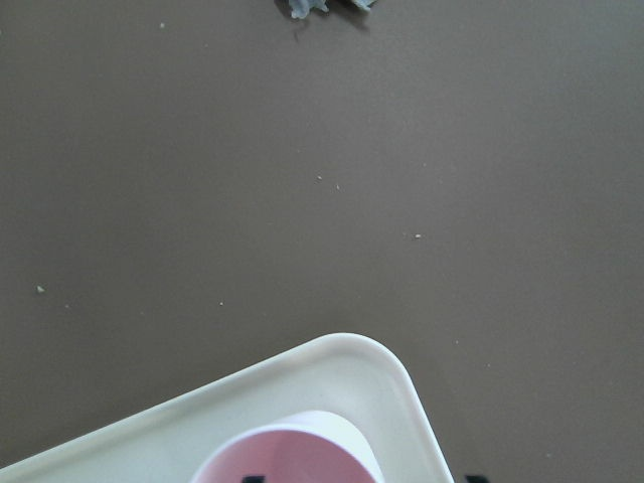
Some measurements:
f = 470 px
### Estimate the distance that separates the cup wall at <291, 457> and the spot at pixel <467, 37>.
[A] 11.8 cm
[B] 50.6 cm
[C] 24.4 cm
C

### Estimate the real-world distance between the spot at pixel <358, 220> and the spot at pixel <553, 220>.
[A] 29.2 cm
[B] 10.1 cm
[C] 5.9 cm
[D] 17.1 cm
B

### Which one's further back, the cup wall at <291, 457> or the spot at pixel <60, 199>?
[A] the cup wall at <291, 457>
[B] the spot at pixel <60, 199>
B

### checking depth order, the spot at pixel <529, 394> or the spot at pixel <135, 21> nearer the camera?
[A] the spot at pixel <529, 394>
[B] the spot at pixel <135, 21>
A

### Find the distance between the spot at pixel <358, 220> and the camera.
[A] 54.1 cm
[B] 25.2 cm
B

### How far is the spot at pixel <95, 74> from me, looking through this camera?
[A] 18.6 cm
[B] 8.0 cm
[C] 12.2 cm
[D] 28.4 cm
D

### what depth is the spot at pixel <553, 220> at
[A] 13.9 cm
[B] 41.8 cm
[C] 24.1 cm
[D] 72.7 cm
C

